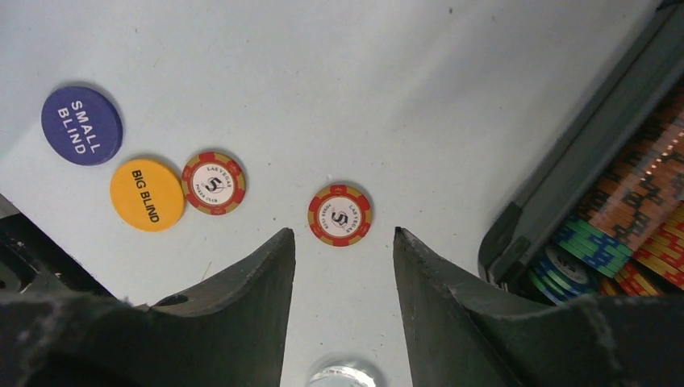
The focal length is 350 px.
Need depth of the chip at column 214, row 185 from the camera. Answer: approximately 215 mm
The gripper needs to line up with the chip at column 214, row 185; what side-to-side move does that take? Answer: 80 mm left
